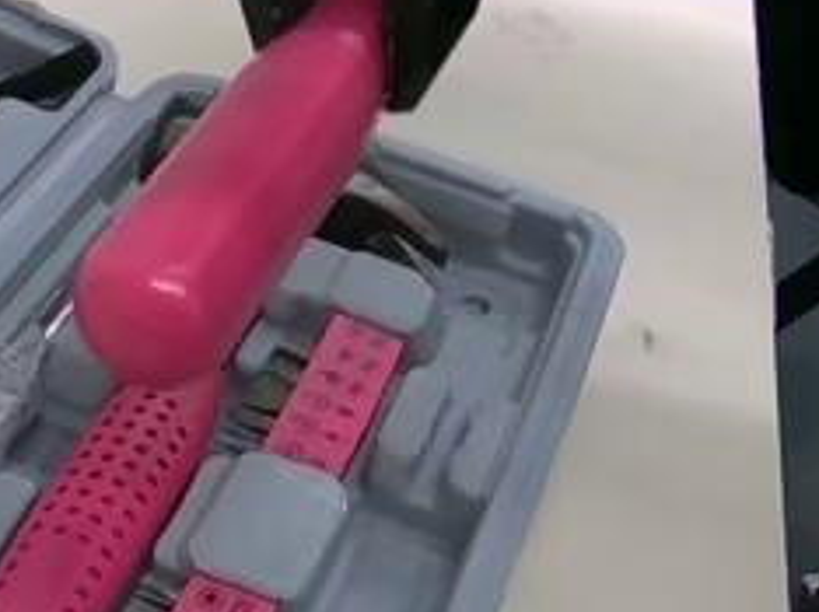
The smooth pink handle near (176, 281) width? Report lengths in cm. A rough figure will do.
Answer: 2
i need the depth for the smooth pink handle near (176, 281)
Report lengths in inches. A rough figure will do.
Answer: 7
